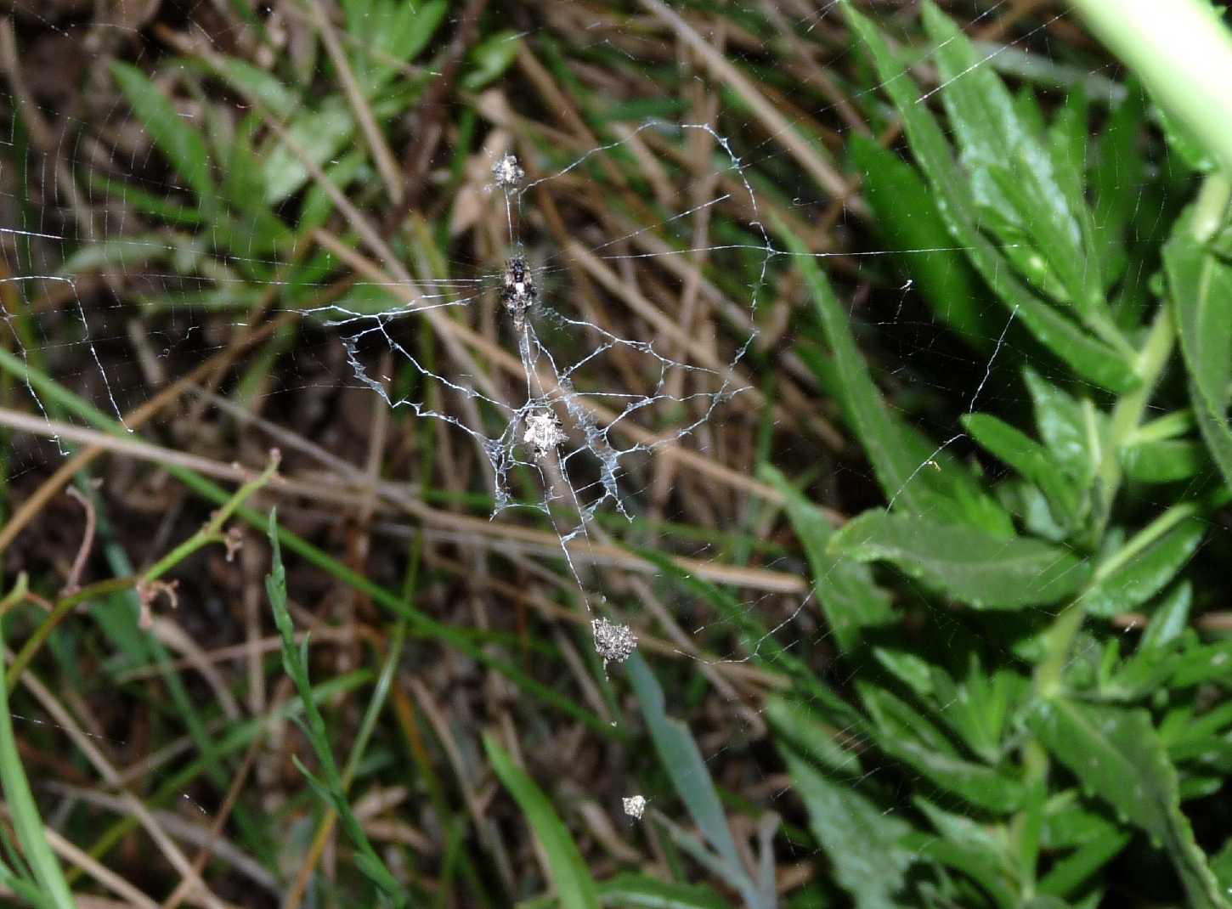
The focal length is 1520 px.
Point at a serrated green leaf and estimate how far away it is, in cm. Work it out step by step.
Location: (875, 408)
Endpoints: (779, 228), (954, 522)
Size in pixels = sqrt((954 - 779)^2 + (522 - 228)^2) = 342 px
Physical size: about 5.5 cm
Depth = focal length * physical size / size in pixels = 1520 * 5.5 / 342 = 24.4 cm
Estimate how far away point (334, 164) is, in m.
0.367
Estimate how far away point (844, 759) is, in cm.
27.0
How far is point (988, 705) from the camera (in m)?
0.242
